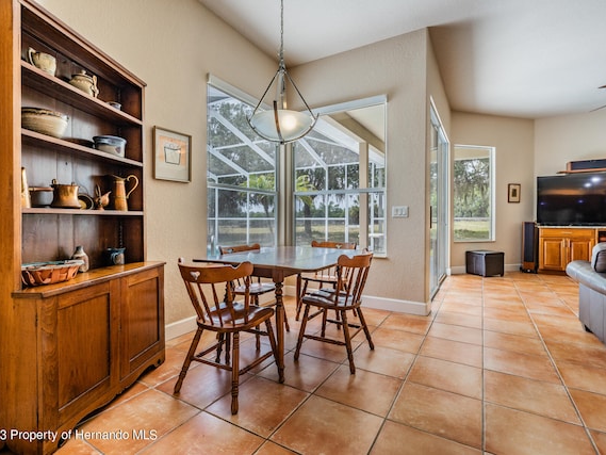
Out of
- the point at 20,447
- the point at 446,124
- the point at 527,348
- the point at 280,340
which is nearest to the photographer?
the point at 20,447

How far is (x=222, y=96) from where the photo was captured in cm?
336

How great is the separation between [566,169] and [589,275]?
4.57m

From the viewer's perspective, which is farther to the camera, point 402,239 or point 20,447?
point 402,239

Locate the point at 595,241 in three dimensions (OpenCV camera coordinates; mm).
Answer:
(5112, 242, 5290)

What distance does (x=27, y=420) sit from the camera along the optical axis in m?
1.38

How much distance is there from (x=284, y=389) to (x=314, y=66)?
3831 mm

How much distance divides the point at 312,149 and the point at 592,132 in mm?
5678

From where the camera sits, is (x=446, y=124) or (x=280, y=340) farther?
(x=446, y=124)

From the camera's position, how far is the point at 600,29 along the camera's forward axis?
130 inches

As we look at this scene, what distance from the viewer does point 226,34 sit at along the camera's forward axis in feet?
10.9

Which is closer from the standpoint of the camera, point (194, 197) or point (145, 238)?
point (145, 238)

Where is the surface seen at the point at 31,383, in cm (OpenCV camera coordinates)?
(-118, 68, 137)

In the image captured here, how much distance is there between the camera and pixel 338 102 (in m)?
3.89

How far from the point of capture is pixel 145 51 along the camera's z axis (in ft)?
8.28

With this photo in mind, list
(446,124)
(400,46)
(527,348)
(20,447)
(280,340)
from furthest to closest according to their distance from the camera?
1. (446,124)
2. (400,46)
3. (527,348)
4. (280,340)
5. (20,447)

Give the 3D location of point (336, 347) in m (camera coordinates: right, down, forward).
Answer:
(0.28, 1.01, 2.58)

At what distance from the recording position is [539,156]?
20.3ft

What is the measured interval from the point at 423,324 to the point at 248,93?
3213 millimetres

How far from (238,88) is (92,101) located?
6.08 ft

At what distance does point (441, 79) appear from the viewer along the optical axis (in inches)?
179

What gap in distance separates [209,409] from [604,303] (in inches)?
118

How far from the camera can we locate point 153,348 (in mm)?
2165
